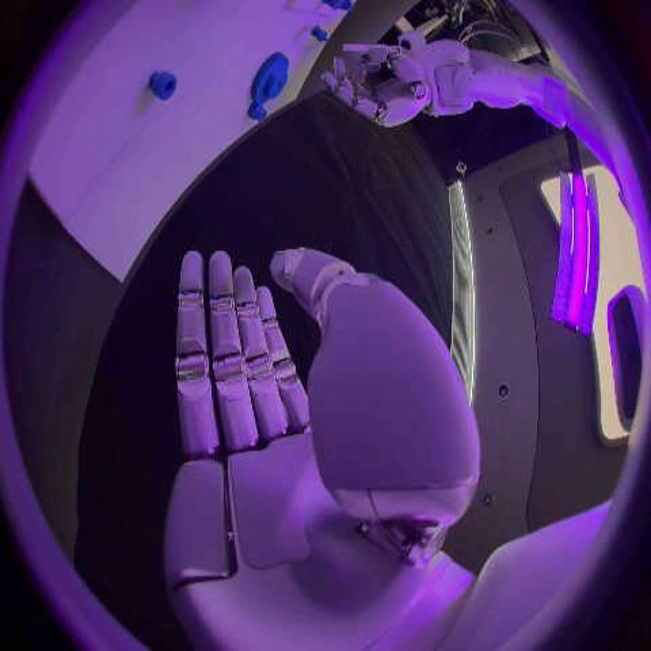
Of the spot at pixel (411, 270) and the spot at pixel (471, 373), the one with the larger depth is the spot at pixel (471, 373).
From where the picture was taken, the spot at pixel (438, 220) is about 1.53 m away.
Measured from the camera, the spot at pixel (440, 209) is 1.60 m away.
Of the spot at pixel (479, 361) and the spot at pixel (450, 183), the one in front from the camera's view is the spot at pixel (479, 361).
